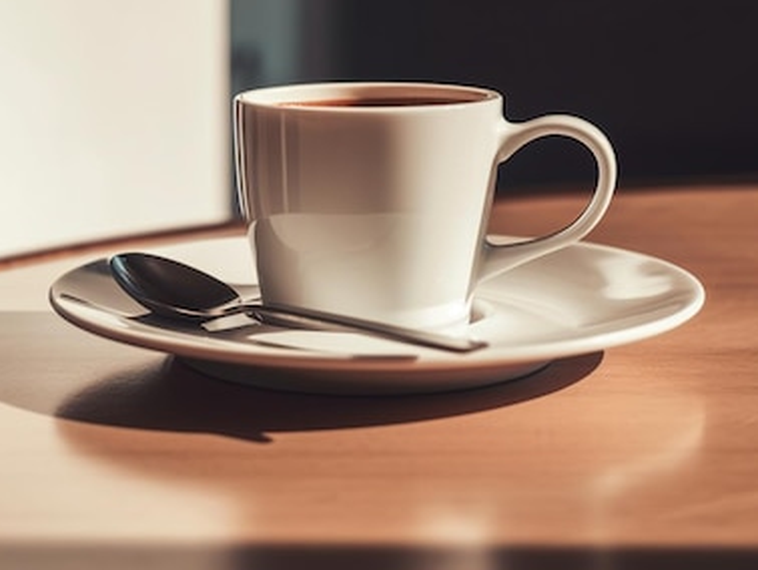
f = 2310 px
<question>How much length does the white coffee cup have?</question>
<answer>9.0 cm.</answer>
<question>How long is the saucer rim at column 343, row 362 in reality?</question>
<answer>14.0 cm.</answer>
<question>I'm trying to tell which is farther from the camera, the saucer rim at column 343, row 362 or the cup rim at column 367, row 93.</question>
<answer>The cup rim.</answer>
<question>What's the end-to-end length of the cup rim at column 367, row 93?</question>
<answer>6.7 cm.</answer>
